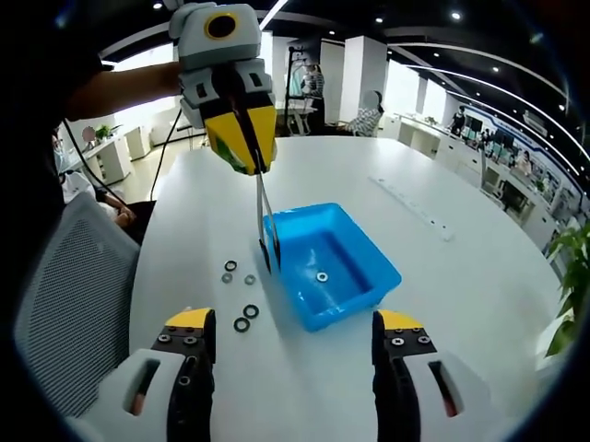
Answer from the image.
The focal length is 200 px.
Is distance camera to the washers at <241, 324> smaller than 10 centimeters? no
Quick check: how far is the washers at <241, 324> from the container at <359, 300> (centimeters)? 13.3
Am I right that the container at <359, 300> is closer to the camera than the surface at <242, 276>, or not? yes
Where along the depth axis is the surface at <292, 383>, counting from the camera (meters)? 0.148
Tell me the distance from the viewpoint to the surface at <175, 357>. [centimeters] 7.4
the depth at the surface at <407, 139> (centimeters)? 262.4
